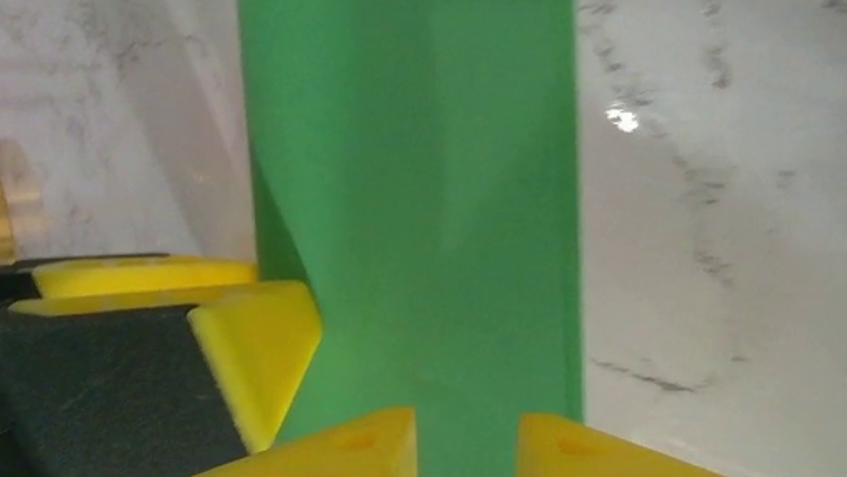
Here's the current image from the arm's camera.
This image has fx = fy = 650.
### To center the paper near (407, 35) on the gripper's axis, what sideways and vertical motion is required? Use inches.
Go 0.5 inches left and 1.7 inches up.

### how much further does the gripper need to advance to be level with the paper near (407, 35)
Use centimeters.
Something like 6.9 centimeters.

